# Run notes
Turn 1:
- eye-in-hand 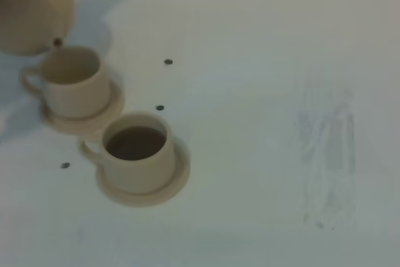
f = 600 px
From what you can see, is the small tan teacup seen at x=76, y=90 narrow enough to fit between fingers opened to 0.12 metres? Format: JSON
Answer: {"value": true}
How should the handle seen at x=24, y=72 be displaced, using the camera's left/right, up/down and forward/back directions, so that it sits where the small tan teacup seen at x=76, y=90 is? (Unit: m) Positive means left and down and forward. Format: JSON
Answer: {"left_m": -0.064, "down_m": 0.030, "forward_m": -0.076}
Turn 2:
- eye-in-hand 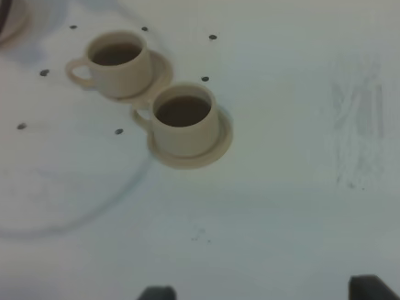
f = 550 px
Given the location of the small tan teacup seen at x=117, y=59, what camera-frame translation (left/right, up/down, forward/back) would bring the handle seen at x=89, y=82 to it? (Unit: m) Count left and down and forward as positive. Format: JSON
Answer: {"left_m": -0.033, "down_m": -0.019, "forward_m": -0.023}
